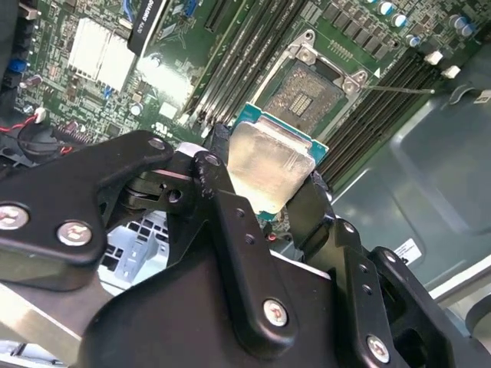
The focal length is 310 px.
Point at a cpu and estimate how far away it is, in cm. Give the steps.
Pixel: (270, 162)
Edges: (229, 144), (300, 185)
Span in the image = sqrt((300 - 229)**2 + (185 - 144)**2) = 82 px
Actual span ~ 4.0 cm
Distance from the camera = focal length * actual span / span in the image = 310 * 4.0 / 82 = 15.1 cm
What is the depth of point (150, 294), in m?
0.060
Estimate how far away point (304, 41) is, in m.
0.235
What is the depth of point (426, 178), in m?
0.229
